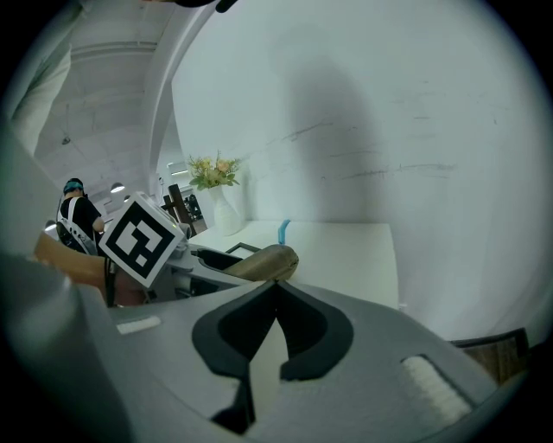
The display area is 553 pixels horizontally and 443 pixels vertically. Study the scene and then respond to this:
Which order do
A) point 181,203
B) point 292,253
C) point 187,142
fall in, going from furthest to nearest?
point 181,203
point 187,142
point 292,253

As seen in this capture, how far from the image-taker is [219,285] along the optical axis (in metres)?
0.13

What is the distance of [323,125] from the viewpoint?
0.29 m

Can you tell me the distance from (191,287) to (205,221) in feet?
3.42

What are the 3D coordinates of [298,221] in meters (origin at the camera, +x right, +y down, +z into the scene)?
(0.078, 0.003, 0.460)

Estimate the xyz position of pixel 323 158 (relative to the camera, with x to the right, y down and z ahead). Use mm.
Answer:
(129, -169, 329)

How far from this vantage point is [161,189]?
302.5 centimetres

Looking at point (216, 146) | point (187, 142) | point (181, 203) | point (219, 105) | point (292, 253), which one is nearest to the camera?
point (292, 253)

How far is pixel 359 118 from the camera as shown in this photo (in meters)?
0.23

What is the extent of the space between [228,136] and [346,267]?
24.91 inches

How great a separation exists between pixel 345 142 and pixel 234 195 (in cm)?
51.7

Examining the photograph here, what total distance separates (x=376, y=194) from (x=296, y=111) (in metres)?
0.32

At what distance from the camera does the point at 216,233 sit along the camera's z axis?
570 mm

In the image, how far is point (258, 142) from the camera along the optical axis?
42.6cm

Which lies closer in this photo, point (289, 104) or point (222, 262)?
point (222, 262)

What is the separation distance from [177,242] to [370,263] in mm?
291

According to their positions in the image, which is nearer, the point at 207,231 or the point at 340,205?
the point at 340,205

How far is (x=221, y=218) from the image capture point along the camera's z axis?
47.7 centimetres

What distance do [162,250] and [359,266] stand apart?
28.7 centimetres

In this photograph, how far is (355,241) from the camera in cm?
27.5

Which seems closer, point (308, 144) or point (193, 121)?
point (308, 144)

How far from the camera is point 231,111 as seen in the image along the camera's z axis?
17.02 inches

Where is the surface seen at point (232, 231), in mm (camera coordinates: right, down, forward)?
(-173, 44, 502)
